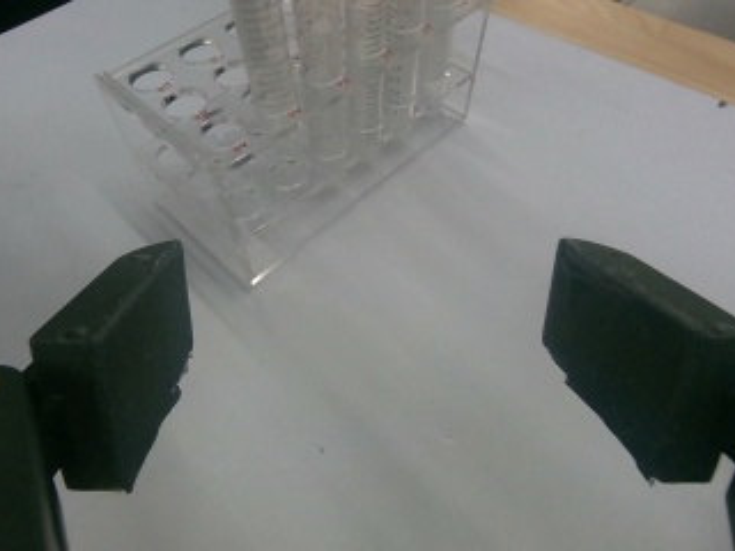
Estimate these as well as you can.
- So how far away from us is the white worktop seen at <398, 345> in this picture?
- 20.5cm
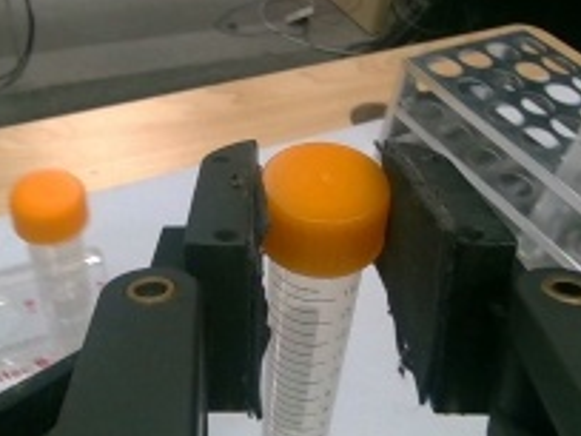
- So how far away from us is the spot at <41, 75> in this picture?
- 156.3cm
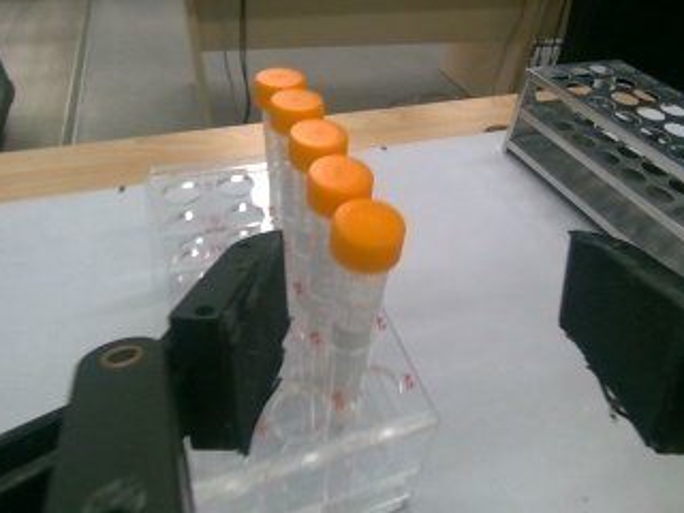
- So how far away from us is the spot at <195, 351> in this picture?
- 7.3cm
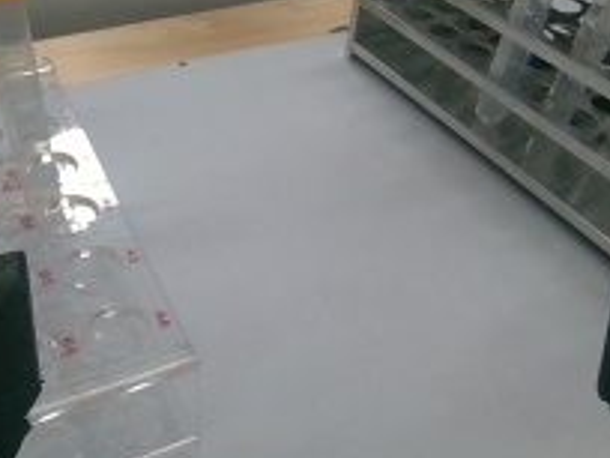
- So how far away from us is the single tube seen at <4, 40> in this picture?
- 20.9cm
